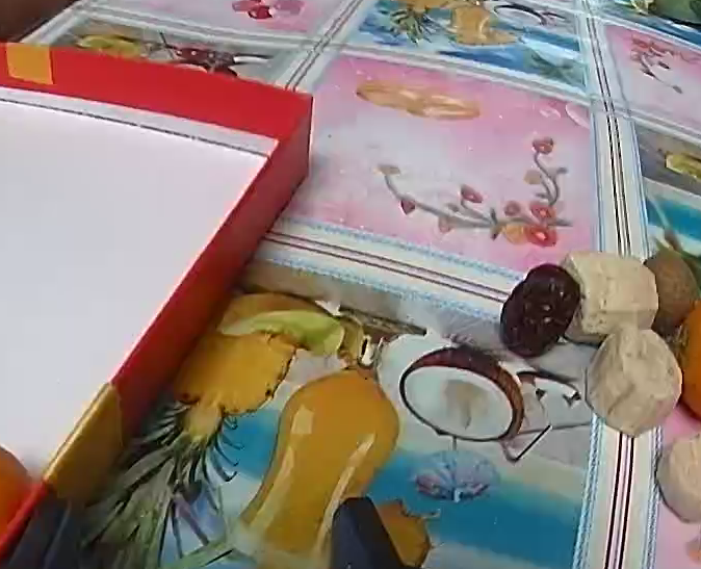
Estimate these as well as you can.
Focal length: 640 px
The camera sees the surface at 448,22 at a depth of 0.34 m.
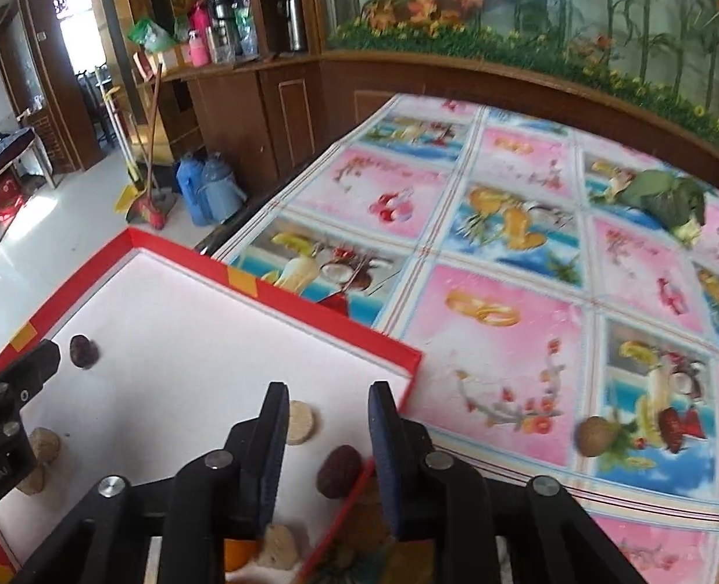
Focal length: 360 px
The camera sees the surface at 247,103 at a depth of 1.24 m.
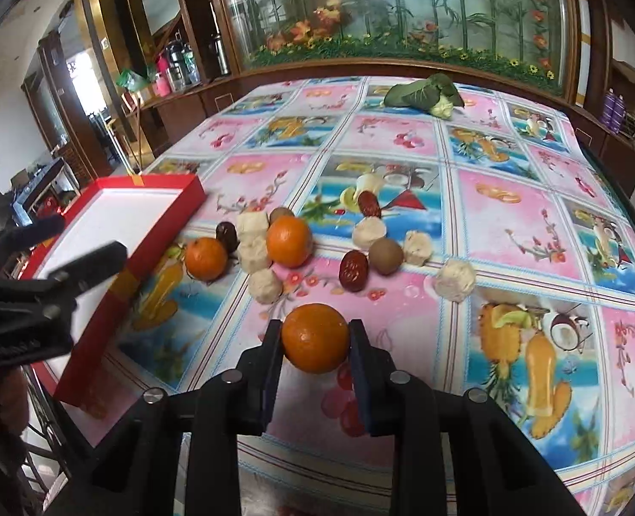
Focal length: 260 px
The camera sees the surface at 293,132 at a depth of 0.35 m.
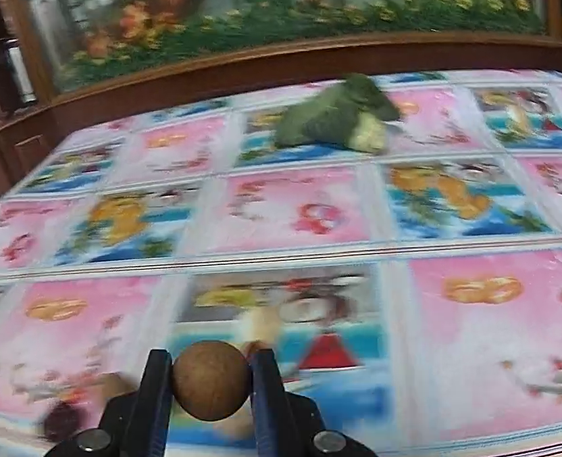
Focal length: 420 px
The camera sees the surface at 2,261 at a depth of 0.33 m.
